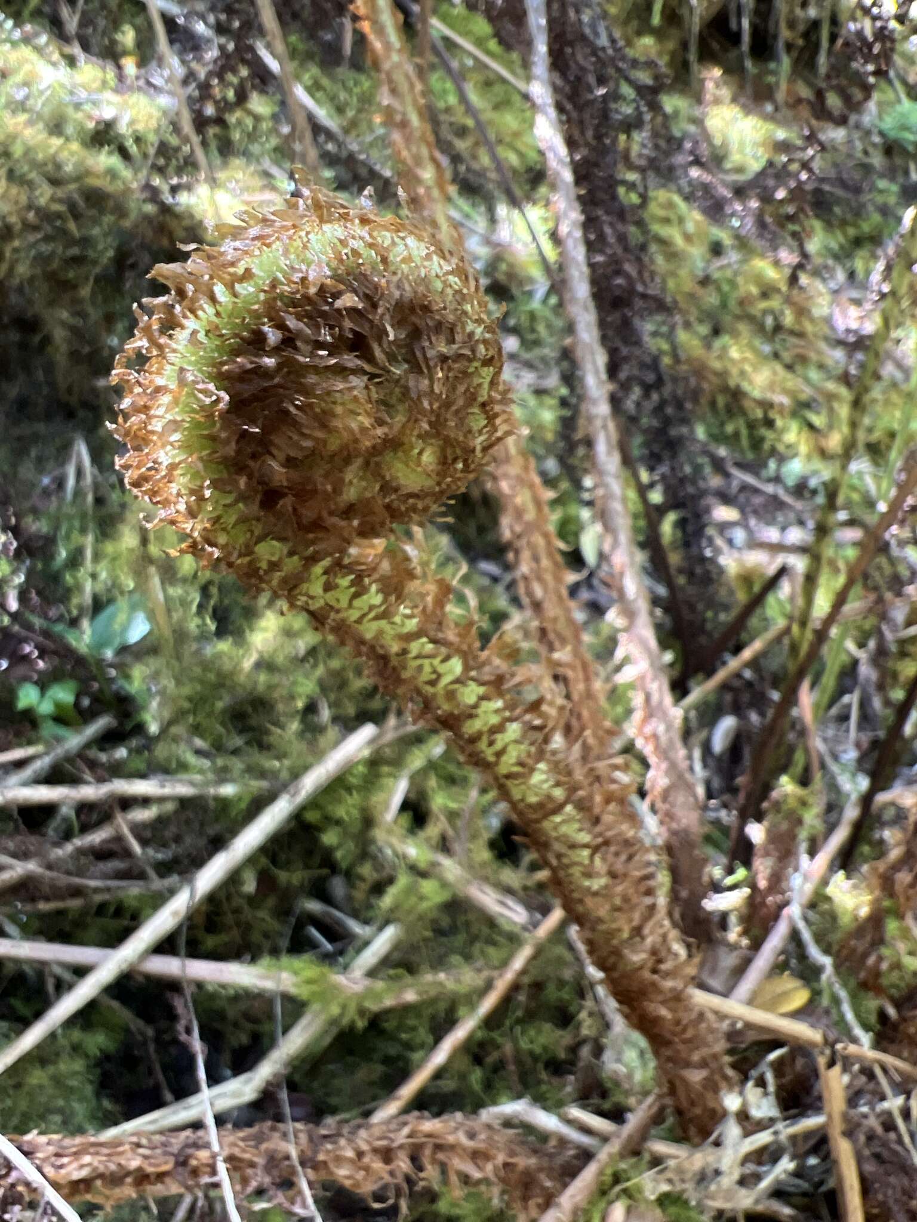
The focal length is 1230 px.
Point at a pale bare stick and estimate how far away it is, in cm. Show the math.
Position in the image: (271, 1062)
Endpoints: (103, 1135), (401, 935)
Size in pixels = √((401 - 103)² + (1135 - 935)²) = 359 px
Actual size ≈ 5.5 cm
Distance = focal length × actual size / size in pixels = 1230 × 5.5 / 359 = 18.8 cm
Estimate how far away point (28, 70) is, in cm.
26.2
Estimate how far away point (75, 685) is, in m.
0.225
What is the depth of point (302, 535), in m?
0.110
